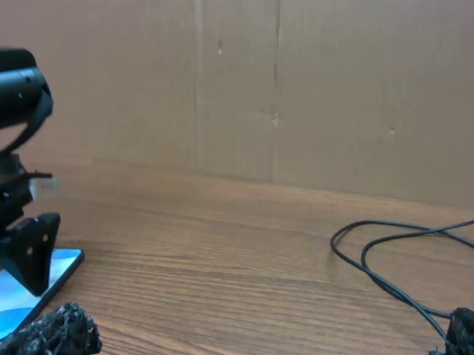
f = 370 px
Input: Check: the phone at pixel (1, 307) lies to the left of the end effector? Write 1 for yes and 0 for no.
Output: 1
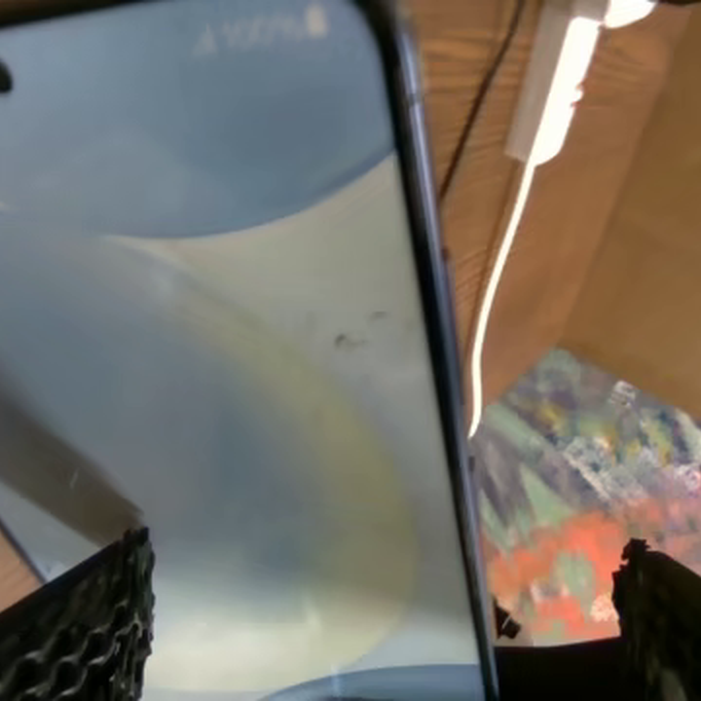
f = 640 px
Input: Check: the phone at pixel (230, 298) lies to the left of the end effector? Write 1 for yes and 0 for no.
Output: 1
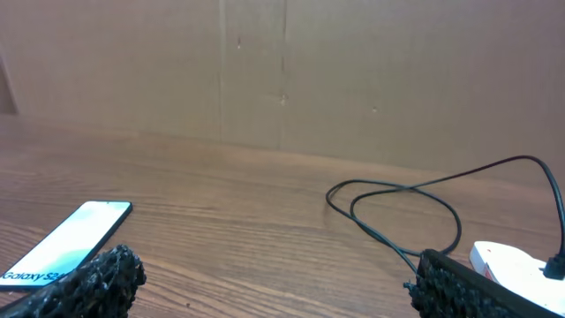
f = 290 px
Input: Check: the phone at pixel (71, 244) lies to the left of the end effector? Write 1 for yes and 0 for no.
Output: 1
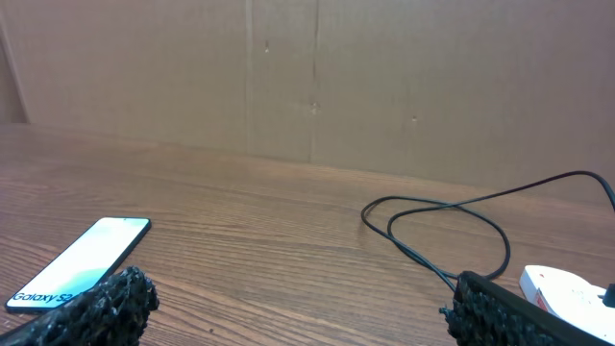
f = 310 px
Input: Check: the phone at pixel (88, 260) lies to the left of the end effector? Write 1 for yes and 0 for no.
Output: 1
